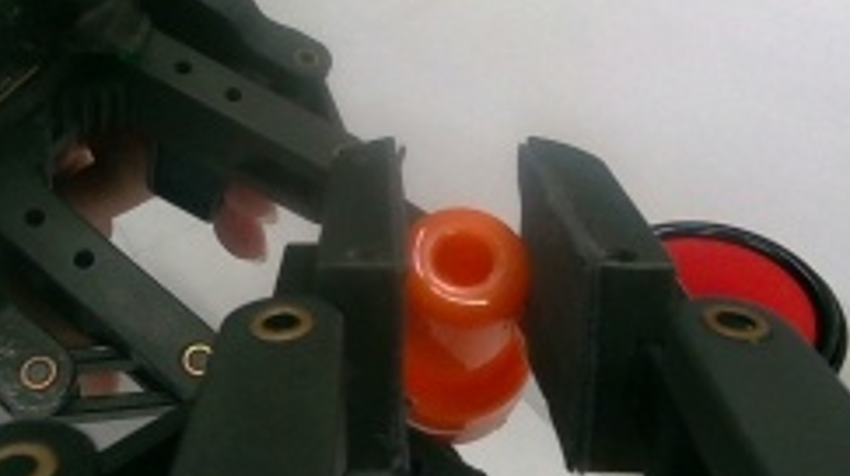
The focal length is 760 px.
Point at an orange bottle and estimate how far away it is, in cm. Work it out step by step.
Pixel: (470, 257)
Edge pixels: (468, 211), (468, 439)
Size in pixels = 439 - 211 = 228 px
Physical size ≈ 3.1 cm
Depth = focal length * physical size / size in pixels = 760 * 3.1 / 228 = 10.3 cm
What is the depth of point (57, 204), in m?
0.12
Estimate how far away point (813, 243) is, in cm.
23.2
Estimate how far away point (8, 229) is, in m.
0.11
